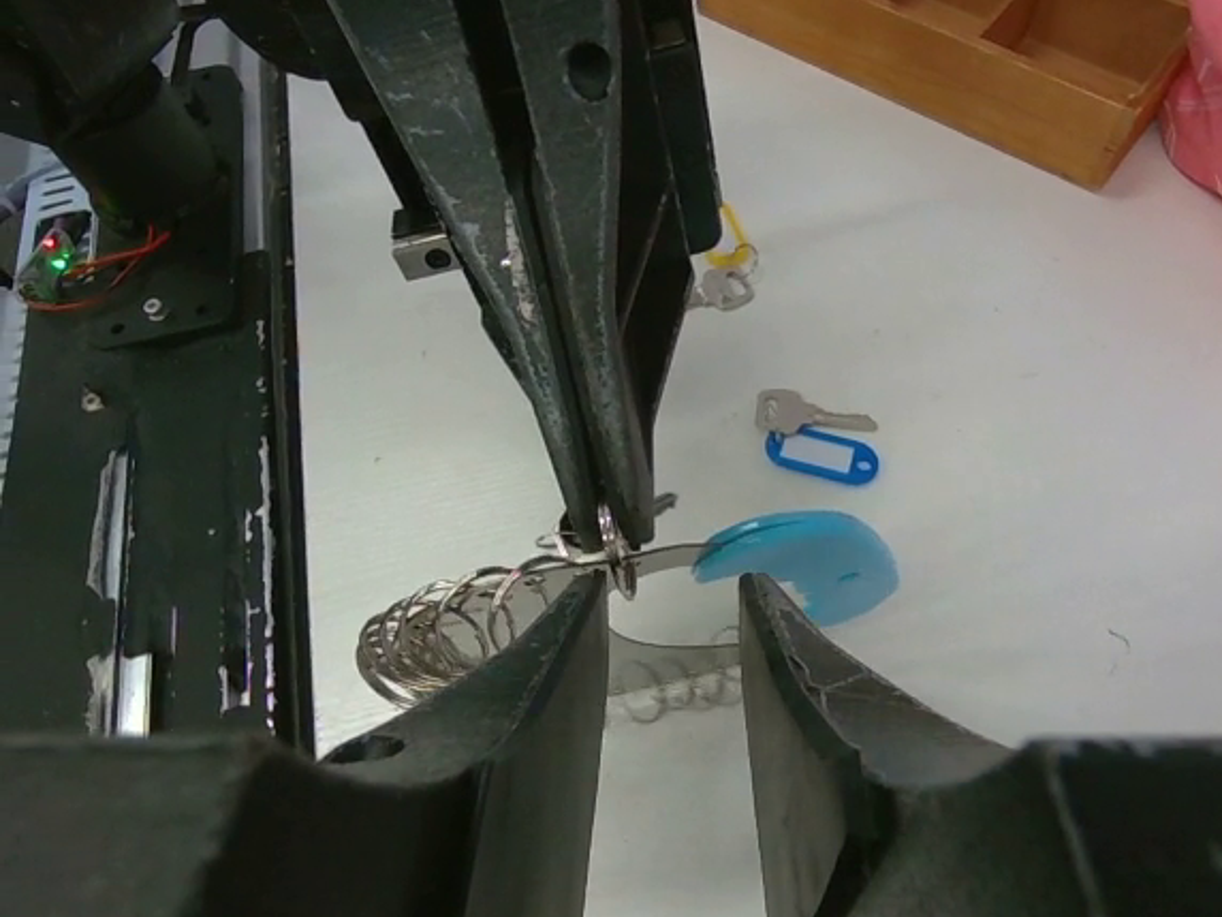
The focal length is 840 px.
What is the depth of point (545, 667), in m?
0.098
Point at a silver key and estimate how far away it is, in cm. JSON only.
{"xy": [780, 411], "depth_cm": 36.7}
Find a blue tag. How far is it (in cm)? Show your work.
Position in the image: (842, 460)
Edge pixels: (768, 439), (877, 470)
Size in pixels = √((877 − 768)² + (470 − 439)²) = 113 px
Real size ≈ 4.8 cm
Depth = focal length × real size / size in pixels = 840 × 4.8 / 113 = 35.7 cm
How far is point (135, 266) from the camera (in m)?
0.411
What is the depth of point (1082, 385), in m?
0.369
